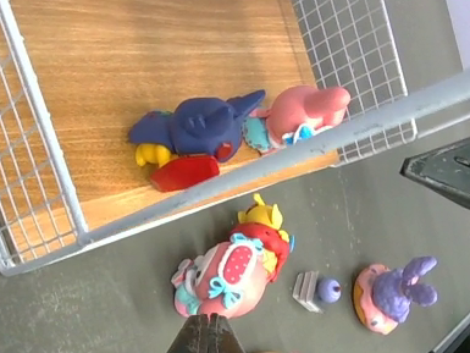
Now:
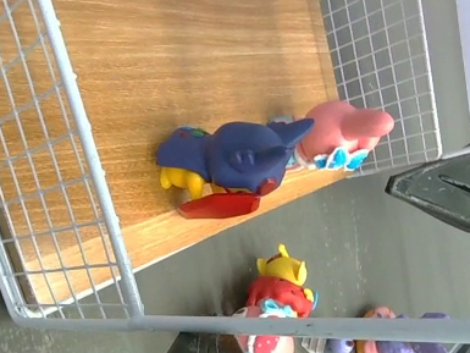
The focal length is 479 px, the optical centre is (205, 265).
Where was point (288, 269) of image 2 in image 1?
[263, 214]
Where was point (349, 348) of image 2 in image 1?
[338, 295]
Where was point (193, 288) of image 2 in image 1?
[174, 236]
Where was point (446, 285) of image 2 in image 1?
[455, 251]
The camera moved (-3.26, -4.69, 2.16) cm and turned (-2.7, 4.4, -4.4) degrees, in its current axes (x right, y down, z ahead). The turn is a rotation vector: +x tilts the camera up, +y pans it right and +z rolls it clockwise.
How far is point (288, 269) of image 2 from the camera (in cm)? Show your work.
Match in image 1: (263, 214)
Lens distortion: small
Corrected for the turn = (263, 214) rotated by (2.7, -4.4, 4.4) degrees = (231, 195)
Shift in y = 195 − 269 = -74 px
Pixels from centre = 195 − 265 = -70 px
Depth = (focal length × move down − pixels from centre × move ahead) / shift = (479 × (-4.69) − (-70) × 2.16) / (-74) = (-2246.51 − (-151.2)) / (-74) = -2095.31 / (-74) = 28.3 cm
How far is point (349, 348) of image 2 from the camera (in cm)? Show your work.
Match in image 1: (338, 295)
Lens distortion: small
Corrected for the turn = (338, 295) rotated by (2.7, -4.4, 4.4) degrees = (297, 281)
Shift in y = 281 − 348 = -67 px
Pixels from centre = 281 − 265 = 16 px
Depth = (focal length × move down − pixels from centre × move ahead) / shift = (479 × (-4.69) − 16 × 2.16) / (-67) = (-2246.51 − 34.56) / (-67) = -2281.07 / (-67) = 34.0 cm
